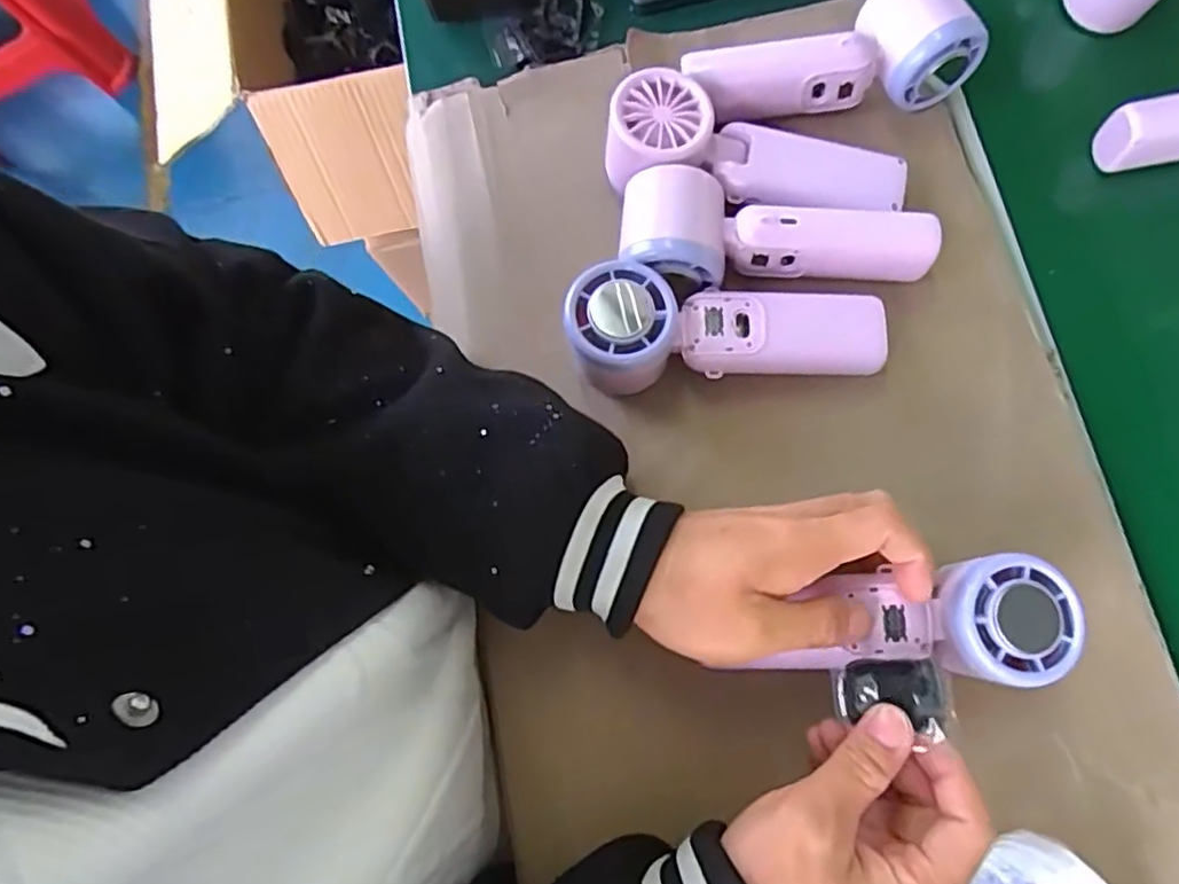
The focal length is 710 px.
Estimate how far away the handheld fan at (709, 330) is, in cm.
36.7
